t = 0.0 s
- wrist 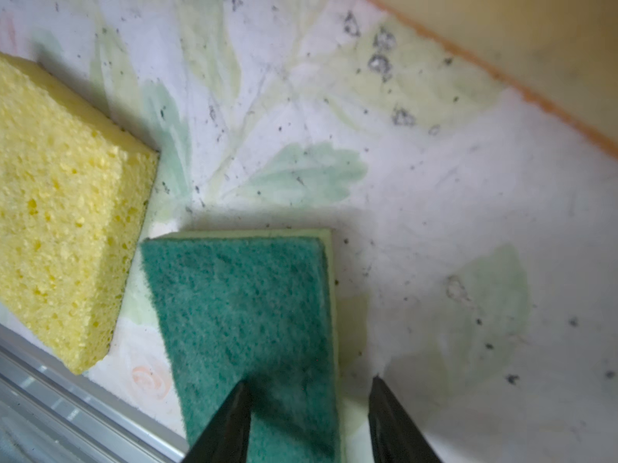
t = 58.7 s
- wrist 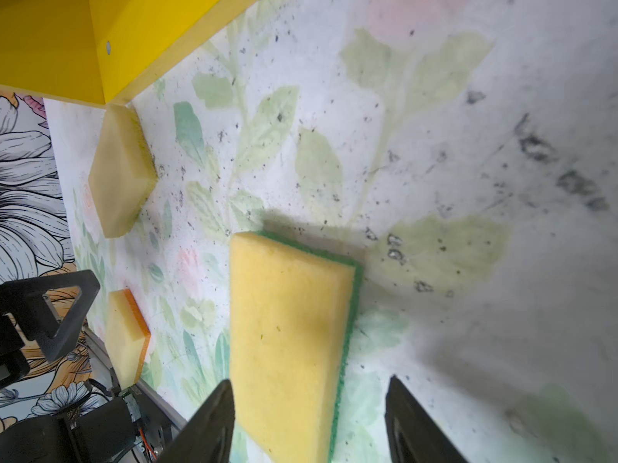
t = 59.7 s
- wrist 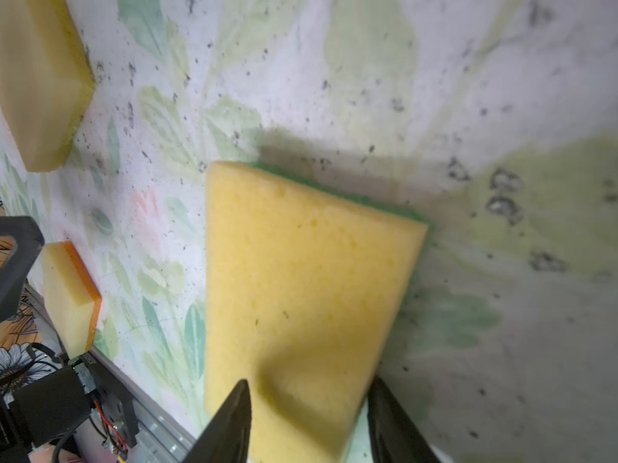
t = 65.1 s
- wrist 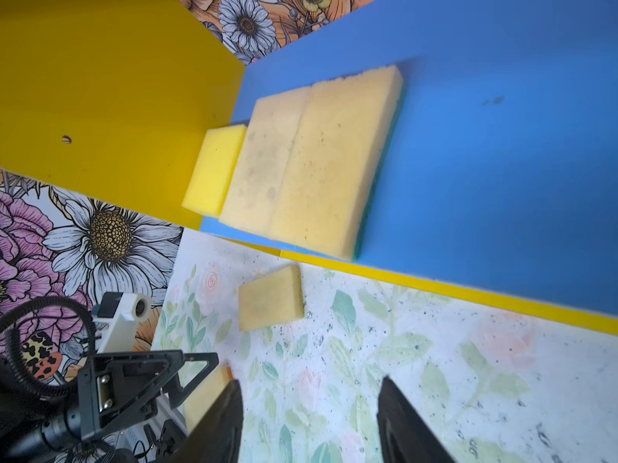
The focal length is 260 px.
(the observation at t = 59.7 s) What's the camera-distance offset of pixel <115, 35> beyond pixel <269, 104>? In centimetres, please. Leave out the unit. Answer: 4.4
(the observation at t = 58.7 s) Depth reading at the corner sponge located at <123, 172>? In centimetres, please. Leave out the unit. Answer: 22.6
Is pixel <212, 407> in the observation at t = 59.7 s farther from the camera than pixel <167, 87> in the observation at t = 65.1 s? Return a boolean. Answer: False
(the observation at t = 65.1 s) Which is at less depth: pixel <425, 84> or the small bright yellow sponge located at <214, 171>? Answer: pixel <425, 84>
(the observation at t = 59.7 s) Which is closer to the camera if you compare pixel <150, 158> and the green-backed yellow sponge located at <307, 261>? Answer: green-backed yellow sponge located at <307, 261>
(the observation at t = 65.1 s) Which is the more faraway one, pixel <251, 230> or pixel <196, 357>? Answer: pixel <196, 357>
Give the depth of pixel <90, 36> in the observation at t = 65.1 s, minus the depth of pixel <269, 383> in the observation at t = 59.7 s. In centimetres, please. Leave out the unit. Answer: 12.9
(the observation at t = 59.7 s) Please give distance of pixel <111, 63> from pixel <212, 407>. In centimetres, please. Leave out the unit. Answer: 17.7
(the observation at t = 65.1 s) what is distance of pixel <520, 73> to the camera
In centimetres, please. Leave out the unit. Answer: 13.6
